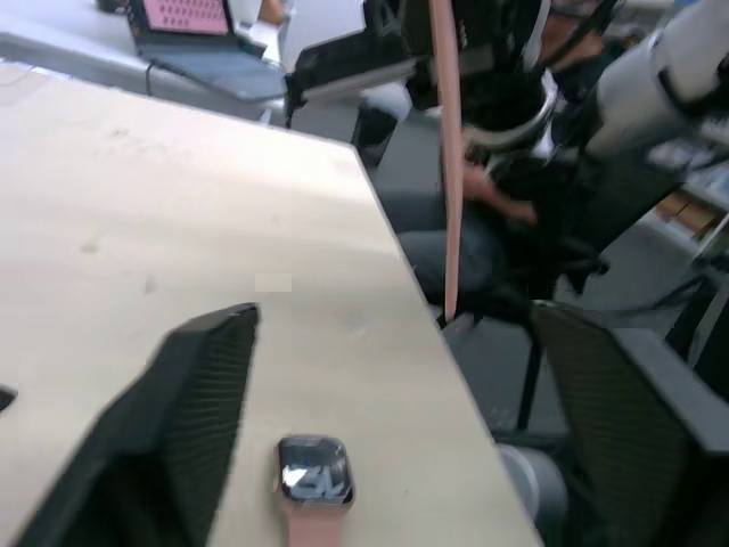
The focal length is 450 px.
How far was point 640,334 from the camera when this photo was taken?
2.88 inches

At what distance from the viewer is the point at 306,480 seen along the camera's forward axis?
0.640ft

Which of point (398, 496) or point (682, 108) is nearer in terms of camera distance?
point (398, 496)

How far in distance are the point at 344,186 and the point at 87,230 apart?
0.29 meters

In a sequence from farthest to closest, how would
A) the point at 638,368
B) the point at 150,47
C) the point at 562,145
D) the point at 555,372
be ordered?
the point at 150,47 → the point at 562,145 → the point at 555,372 → the point at 638,368

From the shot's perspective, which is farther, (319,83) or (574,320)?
(319,83)

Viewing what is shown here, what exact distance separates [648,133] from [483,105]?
0.12 m

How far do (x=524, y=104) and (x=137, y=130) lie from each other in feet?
1.27

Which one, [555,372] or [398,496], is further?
[398,496]

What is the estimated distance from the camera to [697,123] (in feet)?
0.90

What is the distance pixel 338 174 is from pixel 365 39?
34.7cm

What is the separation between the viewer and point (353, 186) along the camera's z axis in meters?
0.54

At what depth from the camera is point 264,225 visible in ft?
1.28

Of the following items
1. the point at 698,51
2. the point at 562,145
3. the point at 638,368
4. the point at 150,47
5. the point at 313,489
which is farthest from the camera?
the point at 150,47

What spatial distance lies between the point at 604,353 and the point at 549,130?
309mm

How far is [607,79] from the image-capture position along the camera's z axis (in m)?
0.31

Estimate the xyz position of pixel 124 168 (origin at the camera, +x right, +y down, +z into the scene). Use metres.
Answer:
(-0.208, -0.092, 0.400)

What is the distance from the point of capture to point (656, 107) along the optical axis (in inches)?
11.13

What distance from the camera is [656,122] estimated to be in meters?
0.29

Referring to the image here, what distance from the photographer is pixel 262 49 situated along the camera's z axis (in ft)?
3.38

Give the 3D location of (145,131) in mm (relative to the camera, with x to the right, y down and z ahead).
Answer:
(-223, -147, 472)

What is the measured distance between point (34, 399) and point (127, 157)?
0.28m

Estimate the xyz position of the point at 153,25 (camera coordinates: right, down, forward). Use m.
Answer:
(-0.388, -0.471, 0.853)
